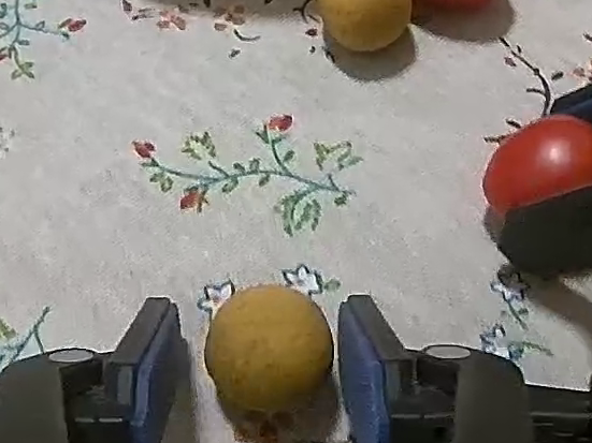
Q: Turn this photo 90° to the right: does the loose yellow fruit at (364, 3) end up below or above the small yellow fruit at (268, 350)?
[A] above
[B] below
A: [B] below
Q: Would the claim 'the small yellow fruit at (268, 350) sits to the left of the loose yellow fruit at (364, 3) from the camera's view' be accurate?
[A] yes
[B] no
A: [A] yes
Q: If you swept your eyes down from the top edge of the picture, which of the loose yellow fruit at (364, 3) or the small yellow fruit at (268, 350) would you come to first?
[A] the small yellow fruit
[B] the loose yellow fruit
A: [B] the loose yellow fruit
